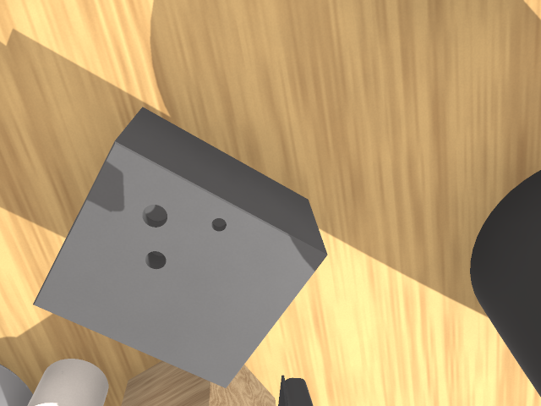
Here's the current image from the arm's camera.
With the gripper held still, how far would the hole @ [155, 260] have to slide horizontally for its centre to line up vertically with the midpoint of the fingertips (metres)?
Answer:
0.007
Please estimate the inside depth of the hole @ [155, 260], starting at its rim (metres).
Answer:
0.010
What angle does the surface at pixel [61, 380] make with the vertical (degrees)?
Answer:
0
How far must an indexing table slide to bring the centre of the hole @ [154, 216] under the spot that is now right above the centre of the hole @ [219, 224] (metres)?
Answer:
0.023
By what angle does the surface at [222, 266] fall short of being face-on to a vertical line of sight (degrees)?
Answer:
0
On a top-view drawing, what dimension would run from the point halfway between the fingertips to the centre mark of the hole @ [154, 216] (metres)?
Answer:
0.024
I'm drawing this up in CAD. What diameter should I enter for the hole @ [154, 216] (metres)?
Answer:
0.009
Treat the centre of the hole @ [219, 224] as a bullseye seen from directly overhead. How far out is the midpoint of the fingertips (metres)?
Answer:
0.034
